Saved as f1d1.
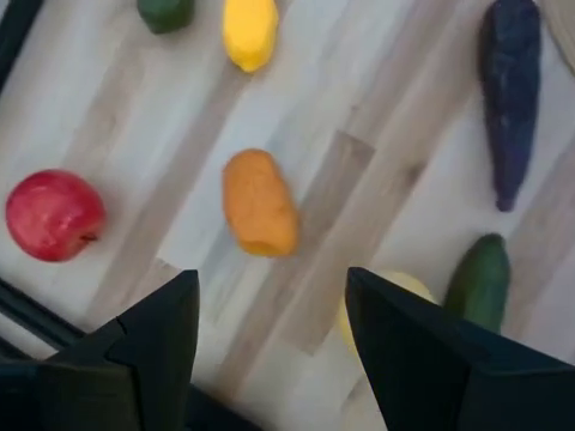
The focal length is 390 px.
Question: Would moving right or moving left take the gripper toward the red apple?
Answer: Left

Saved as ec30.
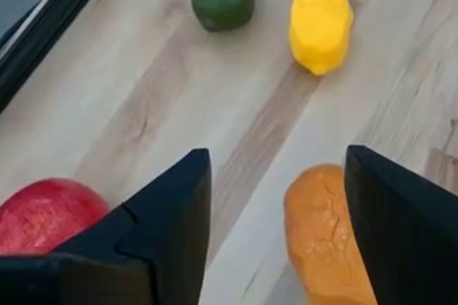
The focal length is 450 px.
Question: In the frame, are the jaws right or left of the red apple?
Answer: Right

